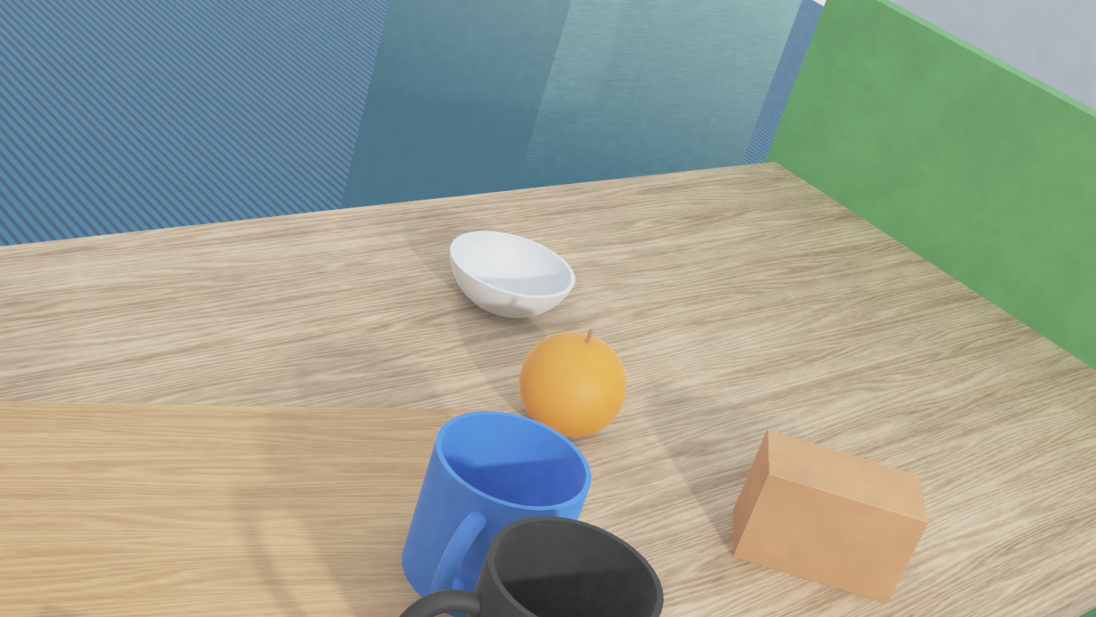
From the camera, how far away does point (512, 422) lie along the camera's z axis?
82.1cm

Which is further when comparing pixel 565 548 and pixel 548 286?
pixel 548 286

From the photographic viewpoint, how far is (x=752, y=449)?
1.015 meters

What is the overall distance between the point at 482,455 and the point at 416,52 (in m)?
1.493

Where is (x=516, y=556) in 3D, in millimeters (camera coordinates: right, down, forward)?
(-15, 115, 701)

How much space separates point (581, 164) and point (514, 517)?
4.824ft

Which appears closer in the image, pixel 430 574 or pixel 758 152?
pixel 430 574

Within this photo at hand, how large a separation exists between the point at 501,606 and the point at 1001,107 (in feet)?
2.778

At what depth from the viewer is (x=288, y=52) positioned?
3.942 m

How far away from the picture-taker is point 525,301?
1.044m

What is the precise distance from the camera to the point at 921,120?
1.377m

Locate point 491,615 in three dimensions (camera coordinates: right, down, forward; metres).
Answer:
(-0.025, 0.133, 0.651)

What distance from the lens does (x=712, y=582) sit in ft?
2.867

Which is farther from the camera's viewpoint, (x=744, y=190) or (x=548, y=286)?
(x=744, y=190)

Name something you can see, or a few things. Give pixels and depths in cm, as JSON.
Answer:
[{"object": "block", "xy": [828, 517], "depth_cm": 88.0}]

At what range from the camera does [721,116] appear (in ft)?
7.697

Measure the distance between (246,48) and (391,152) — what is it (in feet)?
5.638

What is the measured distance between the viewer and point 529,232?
47.51 inches
